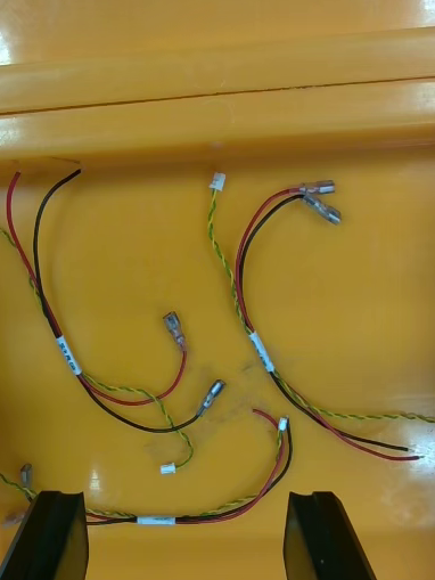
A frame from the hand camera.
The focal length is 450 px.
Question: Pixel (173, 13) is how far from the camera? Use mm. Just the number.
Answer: 200

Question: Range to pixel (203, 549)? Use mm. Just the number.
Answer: 278

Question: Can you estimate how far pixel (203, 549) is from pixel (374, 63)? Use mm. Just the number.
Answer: 275

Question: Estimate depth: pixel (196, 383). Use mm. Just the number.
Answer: 247

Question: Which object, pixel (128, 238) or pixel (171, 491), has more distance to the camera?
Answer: pixel (171, 491)

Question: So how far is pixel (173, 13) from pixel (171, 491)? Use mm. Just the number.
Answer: 253

